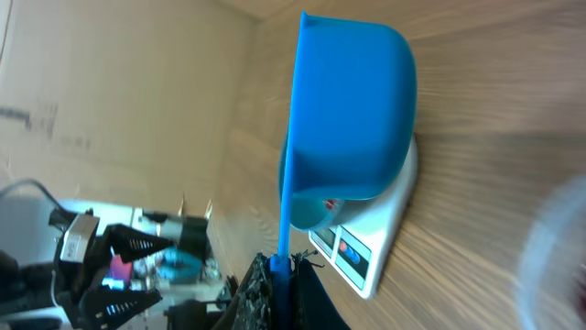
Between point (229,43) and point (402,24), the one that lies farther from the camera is point (229,43).
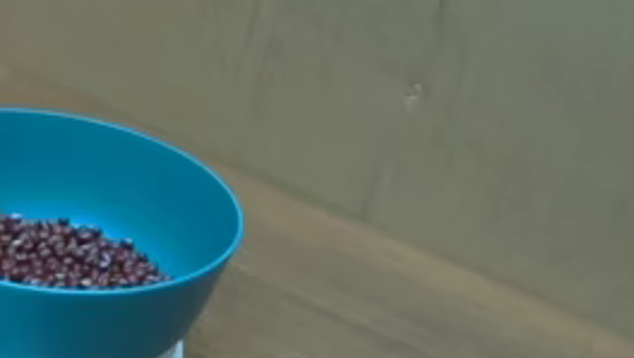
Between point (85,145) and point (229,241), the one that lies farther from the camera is point (85,145).
